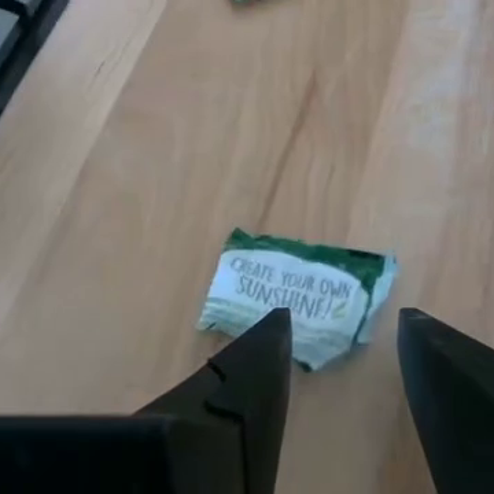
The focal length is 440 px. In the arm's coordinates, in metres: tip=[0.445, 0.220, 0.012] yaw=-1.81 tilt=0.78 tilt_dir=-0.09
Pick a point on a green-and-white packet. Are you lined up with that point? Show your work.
Green-and-white packet: at (294, 291)
Going straight down, the gripper lands at: (345, 334)
Error right in the image ~ -0.014 m
Error up in the image ~ 0.013 m
Image right, in the arm's axes = (cos(yaw), sin(yaw)) = (cos(-1.81), sin(-1.81)) = (-0.237, -0.972)
Image up, in the arm's axes = (-sin(yaw), cos(yaw)) = (0.972, -0.237)
Move = error right * image right + error up * image up = -0.014 * (-0.237, -0.972) + 0.013 * (0.972, -0.237) = (0.016, 0.011) m
New position = tip + move = (0.445, 0.220) + (0.016, 0.011) = (0.461, 0.231) m
Distance to move = sqrt(0.016**2 + 0.011**2) = 0.019 m
Lined up (within 0.02 m)? 0.019 < 0.02, so yes
